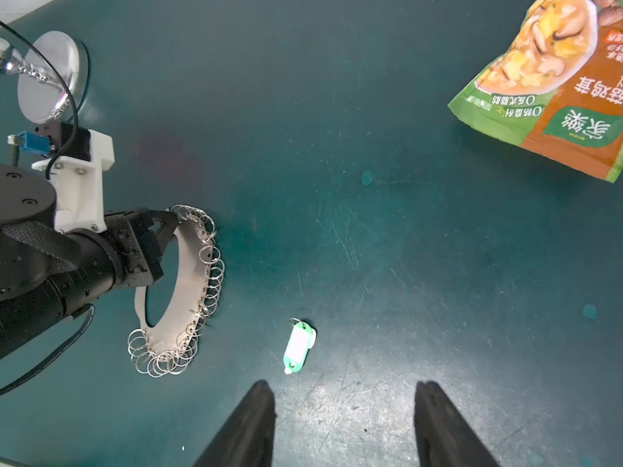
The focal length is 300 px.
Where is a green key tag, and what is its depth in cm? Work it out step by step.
Pixel: (303, 336)
Edge pixels: (295, 371), (303, 322)
Size in pixels = √((303 − 295)² + (371 − 322)²) = 50 px
Actual size ≈ 4.9 cm
Depth = focal length × actual size ÷ size in pixels = 300 × 4.9 ÷ 50 = 29.4 cm
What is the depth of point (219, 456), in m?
0.070
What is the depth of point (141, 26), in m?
0.470
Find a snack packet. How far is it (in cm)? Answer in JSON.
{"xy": [558, 97], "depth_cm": 24.0}
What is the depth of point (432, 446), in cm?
8.2
